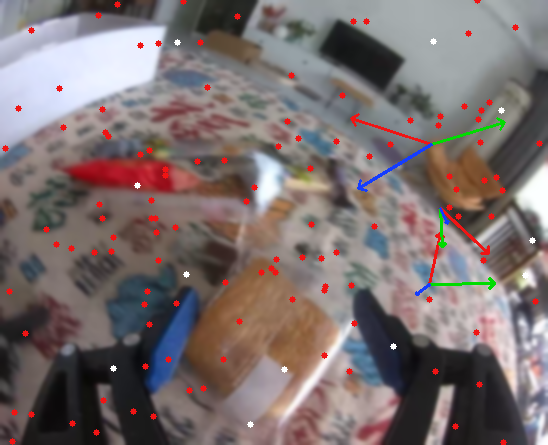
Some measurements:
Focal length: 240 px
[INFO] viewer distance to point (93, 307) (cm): 12.1
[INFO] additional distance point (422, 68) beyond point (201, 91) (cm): 151.8
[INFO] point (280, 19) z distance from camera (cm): 214.5
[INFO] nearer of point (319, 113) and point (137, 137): point (137, 137)
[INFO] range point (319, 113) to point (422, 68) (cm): 138.5
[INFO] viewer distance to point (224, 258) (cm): 18.9
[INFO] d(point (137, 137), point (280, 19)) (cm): 304.0
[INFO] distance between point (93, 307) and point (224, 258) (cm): 10.9
